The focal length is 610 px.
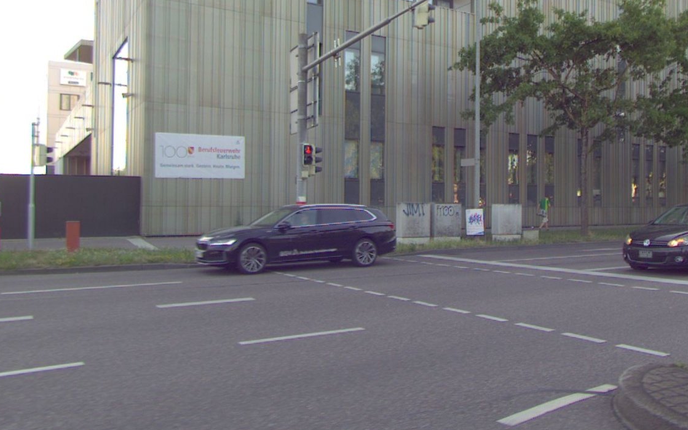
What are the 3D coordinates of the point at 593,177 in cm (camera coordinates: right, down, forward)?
(1444, -211, 3438)

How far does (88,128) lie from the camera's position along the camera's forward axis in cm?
3778

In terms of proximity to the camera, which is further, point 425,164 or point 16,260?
point 425,164

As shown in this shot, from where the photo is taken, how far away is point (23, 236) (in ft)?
68.2

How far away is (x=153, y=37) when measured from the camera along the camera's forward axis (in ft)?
73.7

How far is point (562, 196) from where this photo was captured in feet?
108

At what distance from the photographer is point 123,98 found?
1016 inches

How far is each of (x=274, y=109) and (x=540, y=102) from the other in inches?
471

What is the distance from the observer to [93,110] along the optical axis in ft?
116

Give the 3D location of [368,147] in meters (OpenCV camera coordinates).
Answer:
(1.13, -2.94, 27.06)

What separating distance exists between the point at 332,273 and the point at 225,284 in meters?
2.50

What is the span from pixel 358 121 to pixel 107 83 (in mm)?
13058

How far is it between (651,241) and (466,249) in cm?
634

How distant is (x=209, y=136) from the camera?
23.5 meters

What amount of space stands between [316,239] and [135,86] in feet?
42.5

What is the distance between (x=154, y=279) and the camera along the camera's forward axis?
463 inches

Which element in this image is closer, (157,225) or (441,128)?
(157,225)

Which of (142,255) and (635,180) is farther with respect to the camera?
(635,180)

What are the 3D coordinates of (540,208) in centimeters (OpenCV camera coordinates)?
(922, -29, 2790)

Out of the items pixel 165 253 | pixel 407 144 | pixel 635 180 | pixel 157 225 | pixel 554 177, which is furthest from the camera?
pixel 635 180

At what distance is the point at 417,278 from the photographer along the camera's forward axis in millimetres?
11140

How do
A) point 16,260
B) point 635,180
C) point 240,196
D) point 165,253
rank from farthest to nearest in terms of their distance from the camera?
point 635,180 > point 240,196 > point 165,253 > point 16,260

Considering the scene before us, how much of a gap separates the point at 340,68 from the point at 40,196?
12.6 meters
